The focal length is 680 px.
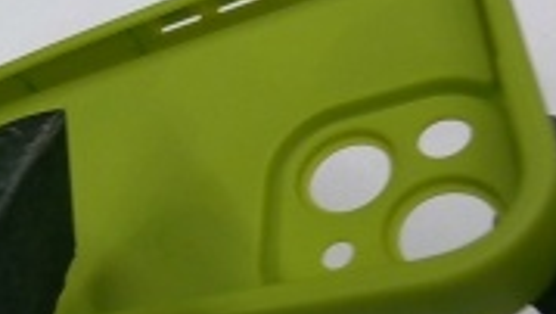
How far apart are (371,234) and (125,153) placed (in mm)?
53

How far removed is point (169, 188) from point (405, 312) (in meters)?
0.047

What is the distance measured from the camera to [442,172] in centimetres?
8.6

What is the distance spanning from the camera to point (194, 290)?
0.092m

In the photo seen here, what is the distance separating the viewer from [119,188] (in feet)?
0.377

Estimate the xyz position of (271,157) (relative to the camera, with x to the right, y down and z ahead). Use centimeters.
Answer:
(-0.1, 0.0, 10.0)

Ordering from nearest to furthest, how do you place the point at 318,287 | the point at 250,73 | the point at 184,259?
the point at 318,287 → the point at 184,259 → the point at 250,73

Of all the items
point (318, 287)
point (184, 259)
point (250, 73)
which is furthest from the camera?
point (250, 73)

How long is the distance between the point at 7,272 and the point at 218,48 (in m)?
0.068

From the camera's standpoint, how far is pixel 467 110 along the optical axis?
0.295 ft

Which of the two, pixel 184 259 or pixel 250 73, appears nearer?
pixel 184 259

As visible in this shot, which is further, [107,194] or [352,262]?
[107,194]

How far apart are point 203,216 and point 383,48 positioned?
0.036 meters

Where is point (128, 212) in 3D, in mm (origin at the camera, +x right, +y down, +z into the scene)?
(-24, 9, 108)

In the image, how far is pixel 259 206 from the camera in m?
0.096

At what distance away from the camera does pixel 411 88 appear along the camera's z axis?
9.4 cm

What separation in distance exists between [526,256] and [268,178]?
1.52 inches

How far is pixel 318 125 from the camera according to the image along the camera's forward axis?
9.9cm

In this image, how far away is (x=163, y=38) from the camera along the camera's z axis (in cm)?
13.5

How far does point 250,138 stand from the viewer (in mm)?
105

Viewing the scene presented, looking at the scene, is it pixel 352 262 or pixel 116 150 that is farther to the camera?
pixel 116 150

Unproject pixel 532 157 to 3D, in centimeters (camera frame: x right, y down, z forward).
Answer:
(2.6, 0.0, 7.3)

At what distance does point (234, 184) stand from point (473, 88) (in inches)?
1.41
